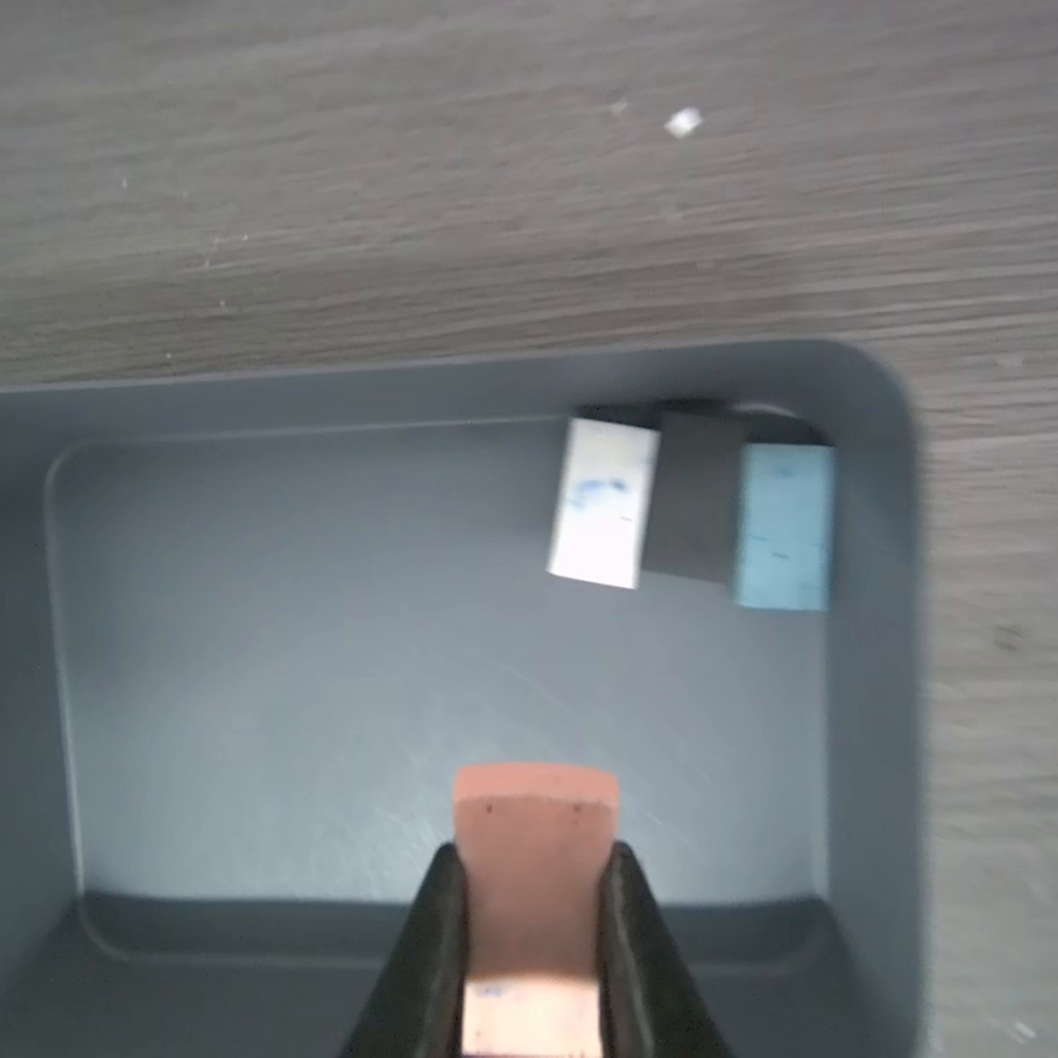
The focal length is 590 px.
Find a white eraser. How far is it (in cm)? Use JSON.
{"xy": [599, 503], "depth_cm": 17.3}
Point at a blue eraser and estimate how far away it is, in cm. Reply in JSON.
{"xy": [785, 527], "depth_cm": 17.1}
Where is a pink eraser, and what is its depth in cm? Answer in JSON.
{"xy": [536, 825], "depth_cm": 8.6}
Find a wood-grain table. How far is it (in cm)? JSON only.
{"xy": [549, 183], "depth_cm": 18.4}
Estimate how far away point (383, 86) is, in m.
0.187
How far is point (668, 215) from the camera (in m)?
0.182
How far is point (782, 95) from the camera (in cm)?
17.7
